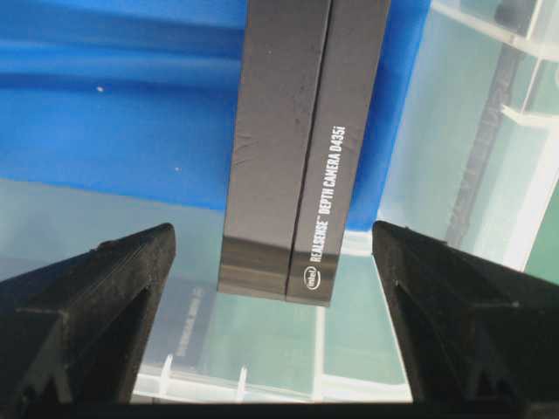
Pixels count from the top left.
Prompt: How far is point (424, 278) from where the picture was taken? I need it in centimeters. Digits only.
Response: 11.5

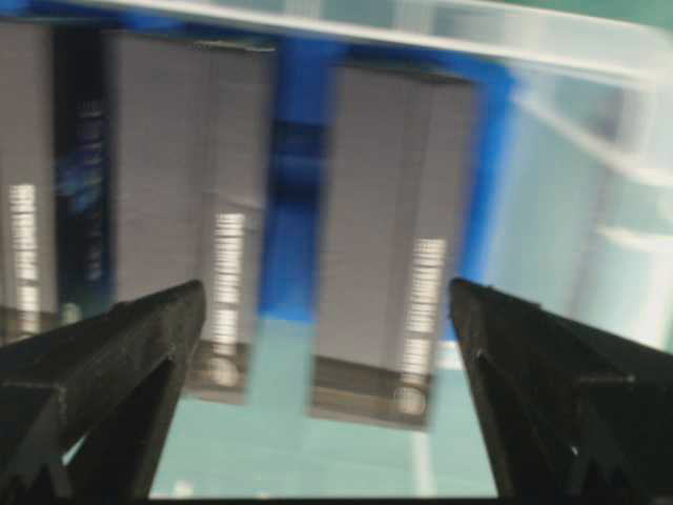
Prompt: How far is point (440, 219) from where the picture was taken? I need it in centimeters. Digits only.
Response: 25.1

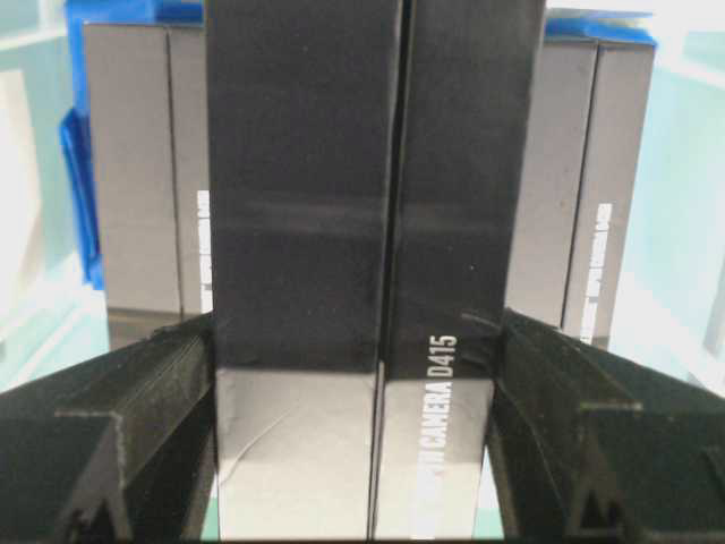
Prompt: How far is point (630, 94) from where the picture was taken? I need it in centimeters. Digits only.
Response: 27.0

